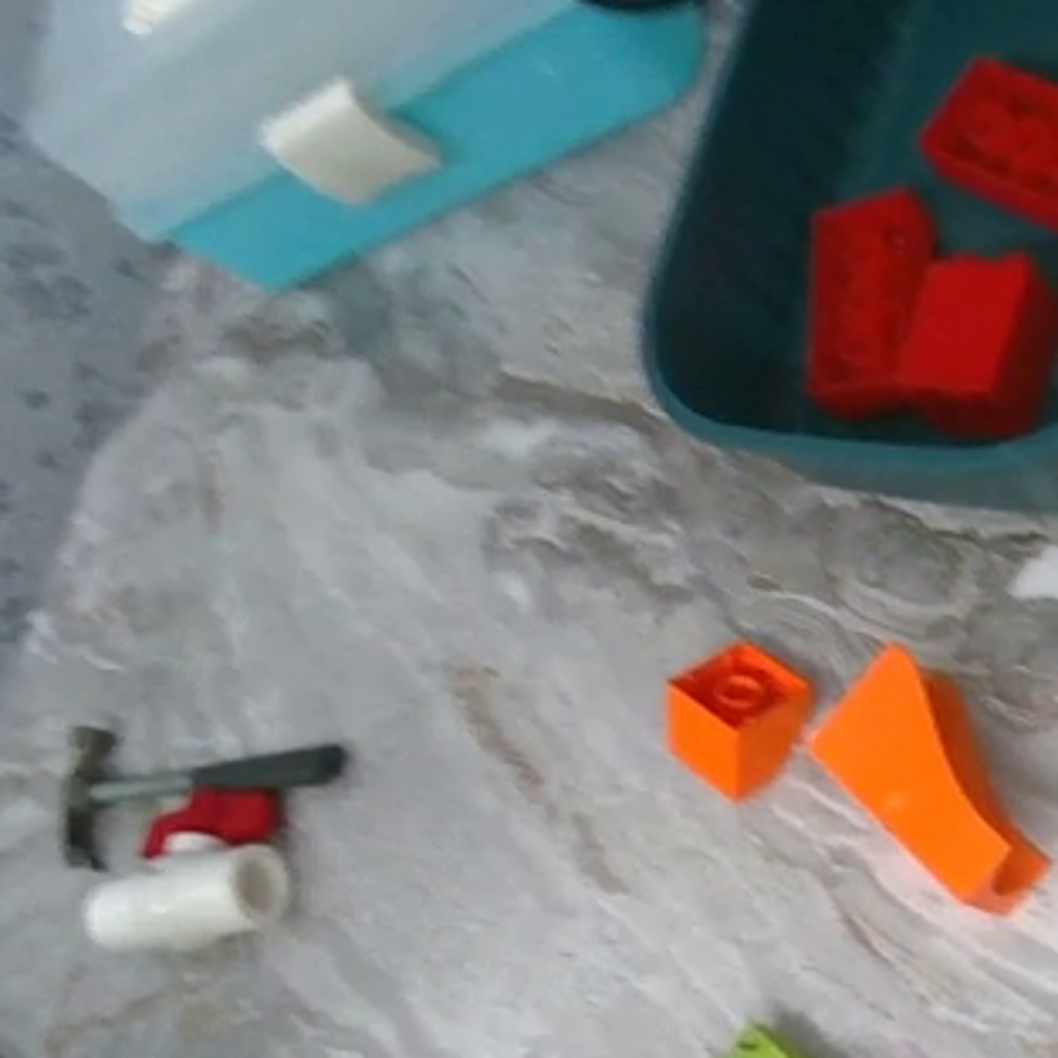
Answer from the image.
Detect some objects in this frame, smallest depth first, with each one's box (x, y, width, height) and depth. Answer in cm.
orange toy brick: [811, 646, 237, 267], 34.5 cm
orange toy brick: [666, 642, 145, 156], 39.1 cm
red plastic part: [808, 189, 128, 230], 40.1 cm
white cylinder: [85, 845, 206, 108], 48.9 cm
red plastic part: [142, 791, 139, 68], 51.8 cm
toy hammer: [61, 727, 287, 142], 58.6 cm

